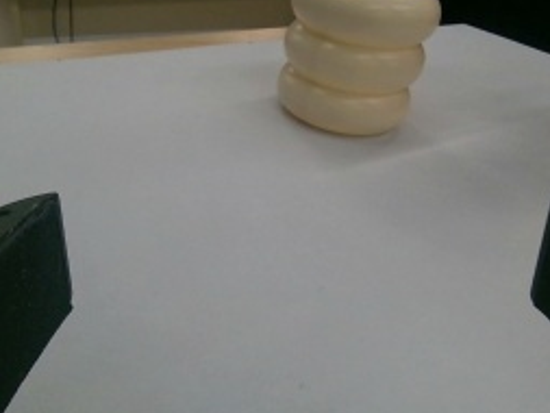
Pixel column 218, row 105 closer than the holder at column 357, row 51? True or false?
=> false
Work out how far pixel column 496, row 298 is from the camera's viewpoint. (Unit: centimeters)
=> 23.0cm, roughly.
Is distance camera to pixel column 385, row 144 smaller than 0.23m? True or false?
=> false
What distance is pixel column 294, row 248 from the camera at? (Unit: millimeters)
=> Roughly 237mm.
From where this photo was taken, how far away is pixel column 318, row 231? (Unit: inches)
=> The depth is 9.9in.
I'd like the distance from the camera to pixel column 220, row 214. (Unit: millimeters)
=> Maybe 250mm.
